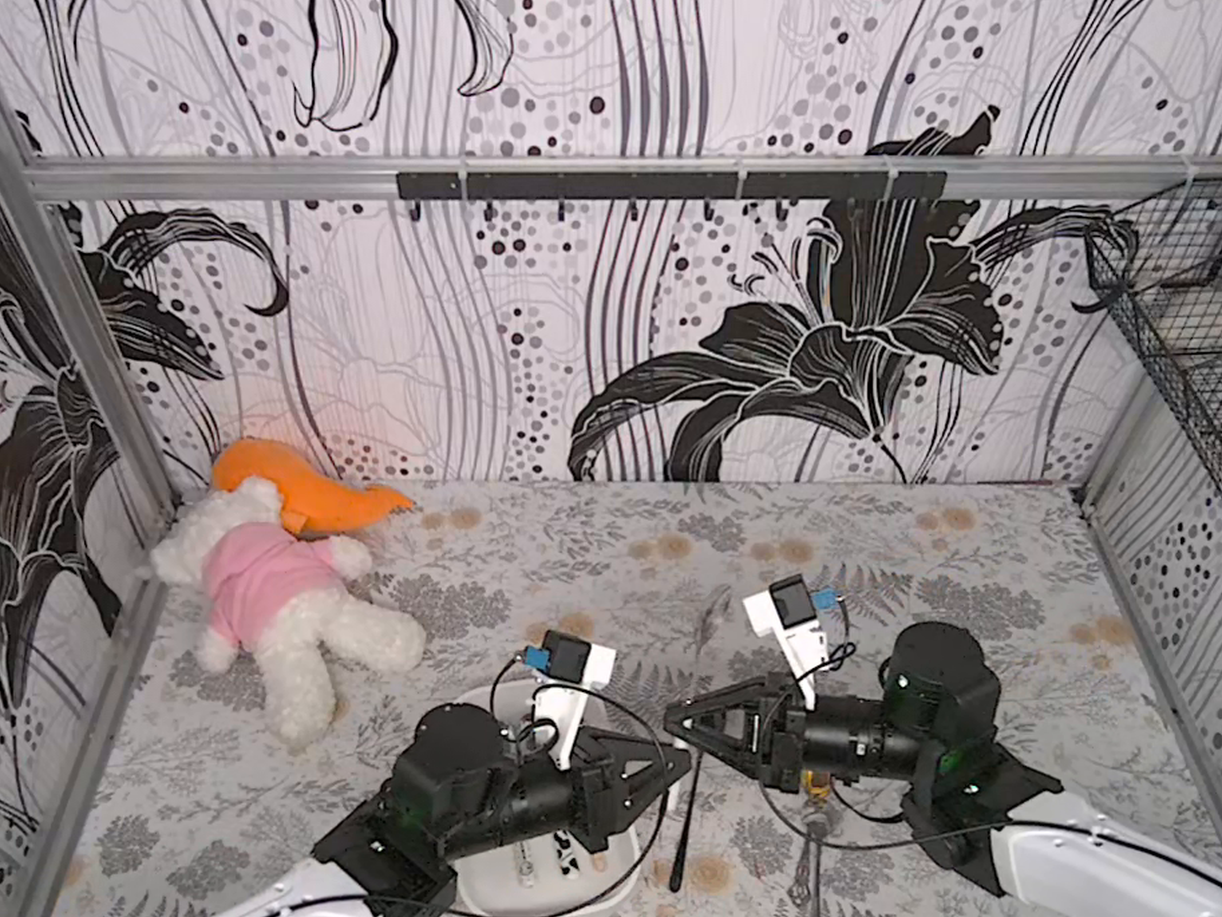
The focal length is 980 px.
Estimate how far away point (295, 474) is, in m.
1.159
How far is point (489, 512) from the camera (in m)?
1.222
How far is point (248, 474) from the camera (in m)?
1.140
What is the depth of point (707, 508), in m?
1.228
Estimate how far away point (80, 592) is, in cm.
109.2
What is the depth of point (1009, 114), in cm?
92.0
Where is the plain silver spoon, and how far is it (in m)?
(818, 821), 0.949 m
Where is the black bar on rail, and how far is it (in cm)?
(434, 188), 93.7 cm
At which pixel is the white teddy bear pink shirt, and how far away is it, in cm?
(279, 593), 103.0 cm
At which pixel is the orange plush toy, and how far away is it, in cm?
(315, 505), 116.0 cm
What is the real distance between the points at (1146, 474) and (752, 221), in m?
0.588
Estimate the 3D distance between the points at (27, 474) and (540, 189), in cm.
58.7
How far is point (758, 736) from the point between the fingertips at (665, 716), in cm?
7.5
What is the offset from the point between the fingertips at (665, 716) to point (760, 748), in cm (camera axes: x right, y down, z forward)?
6.5, 1.8, -3.8
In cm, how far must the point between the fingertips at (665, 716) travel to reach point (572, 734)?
9.1
